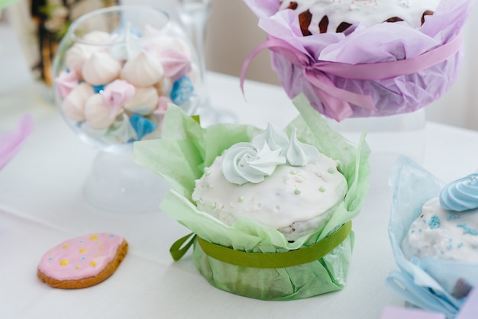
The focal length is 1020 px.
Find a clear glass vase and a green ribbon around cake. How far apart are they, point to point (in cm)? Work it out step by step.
Clear glass vase: pixel (124, 95), depth ≈ 82.6 cm
Green ribbon around cake: pixel (263, 258), depth ≈ 70.9 cm
Offset in the image plane ≈ 16.3 cm
Depth offset = 82.6 − 70.9 = 11.7 cm
Straight-line distance = √(offset in the image plane² + depth offset²) = √(16.3² + 11.7²) = 20.1 cm
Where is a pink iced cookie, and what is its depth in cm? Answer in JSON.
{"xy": [82, 260], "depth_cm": 77.5}
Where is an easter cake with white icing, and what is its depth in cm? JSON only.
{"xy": [272, 185], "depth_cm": 71.8}
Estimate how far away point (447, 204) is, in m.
0.666
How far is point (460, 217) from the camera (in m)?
0.663
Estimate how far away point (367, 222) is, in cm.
81.2
